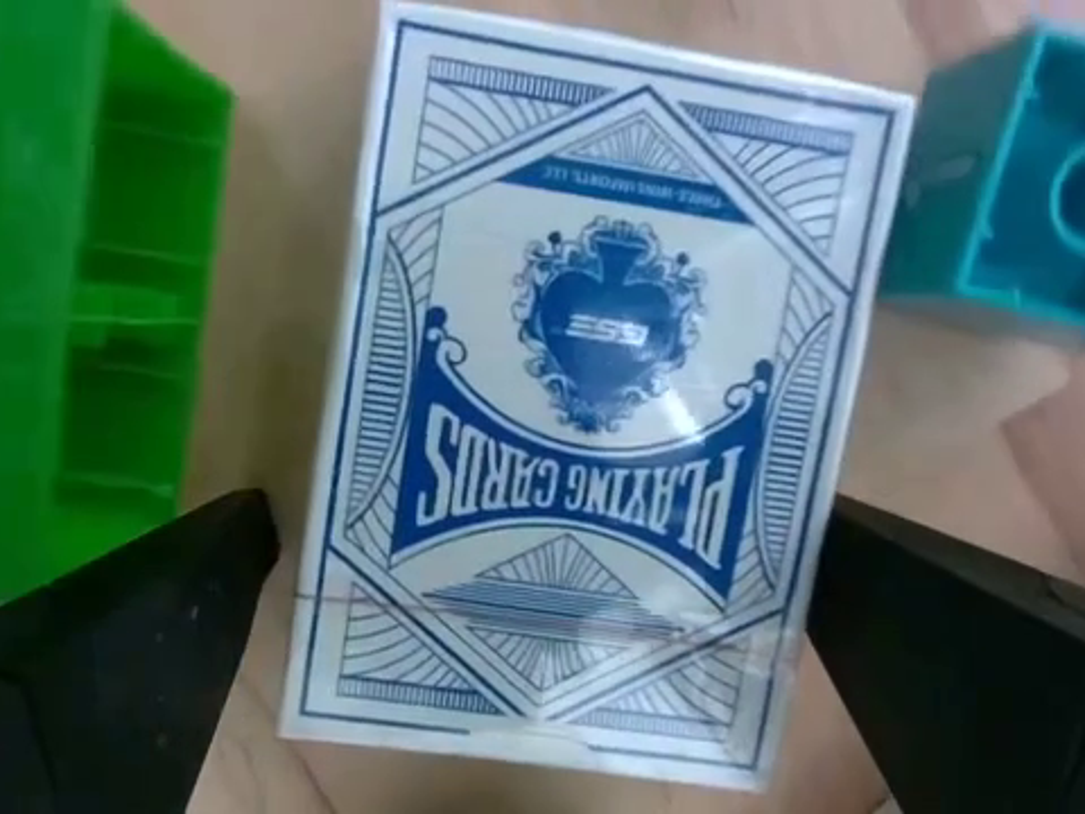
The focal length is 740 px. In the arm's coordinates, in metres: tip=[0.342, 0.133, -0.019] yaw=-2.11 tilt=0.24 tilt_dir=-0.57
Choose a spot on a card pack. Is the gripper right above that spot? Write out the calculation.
Card pack: pixel (595, 408)
Spot straight below the gripper: (539, 526)
Error right in the image: about 0.003 m
Error up in the image: about 0.020 m
Image right, in the arm's axes = (cos(yaw), sin(yaw)) = (cos(-2.11), sin(-2.11)) = (-0.513, -0.858)
Image up, in the arm's axes = (-sin(yaw), cos(yaw)) = (0.858, -0.513)
Move = error right * image right + error up * image up = 0.003 * (-0.513, -0.858) + 0.020 * (0.858, -0.513) = (0.016, -0.013) m
New position = tip + move = (0.342, 0.133) + (0.016, -0.013) = (0.358, 0.120) m
Length of the move = sqrt(0.016^2 + (-0.013)^2) = 0.021 m
Lined up (within 0.02 m)? 0.021 >= 0.02, so no
